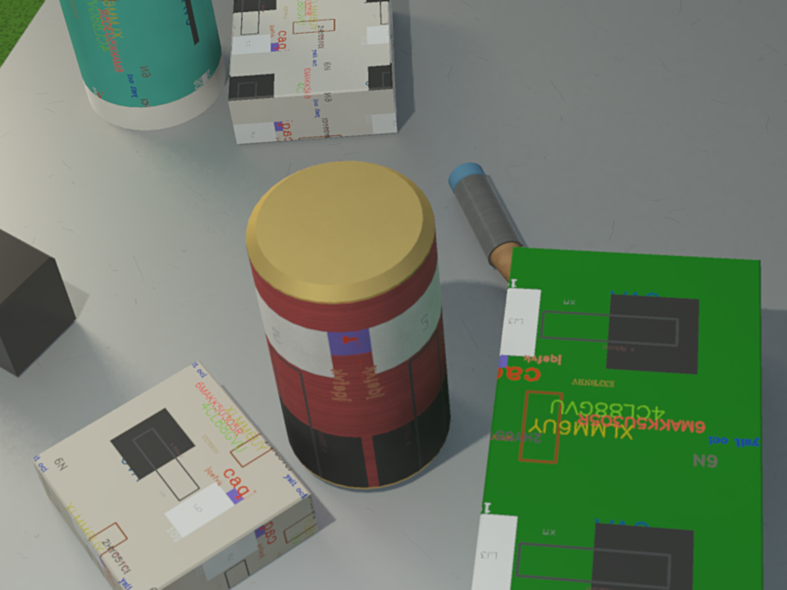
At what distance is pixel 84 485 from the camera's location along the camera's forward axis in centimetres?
61.1

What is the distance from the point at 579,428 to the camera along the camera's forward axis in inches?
22.73

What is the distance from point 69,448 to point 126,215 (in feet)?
0.489

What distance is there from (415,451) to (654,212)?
6.78 inches

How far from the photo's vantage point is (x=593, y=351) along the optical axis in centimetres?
59.9

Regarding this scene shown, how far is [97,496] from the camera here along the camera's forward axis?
1.992ft

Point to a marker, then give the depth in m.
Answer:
(484, 215), 0.699 m

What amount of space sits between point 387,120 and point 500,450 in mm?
227

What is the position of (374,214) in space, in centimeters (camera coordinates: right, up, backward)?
(-0.7, 2.8, -56.0)

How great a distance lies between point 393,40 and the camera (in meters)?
0.794

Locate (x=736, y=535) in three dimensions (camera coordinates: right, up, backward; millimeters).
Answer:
(115, -81, -545)

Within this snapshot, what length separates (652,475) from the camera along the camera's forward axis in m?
0.562

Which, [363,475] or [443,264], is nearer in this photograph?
[363,475]

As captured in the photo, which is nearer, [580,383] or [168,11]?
[580,383]

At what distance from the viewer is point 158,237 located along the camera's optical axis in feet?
2.387

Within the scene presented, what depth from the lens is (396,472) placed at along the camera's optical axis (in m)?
0.623

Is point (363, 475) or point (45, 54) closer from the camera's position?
point (363, 475)

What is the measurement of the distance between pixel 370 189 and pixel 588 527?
0.454ft
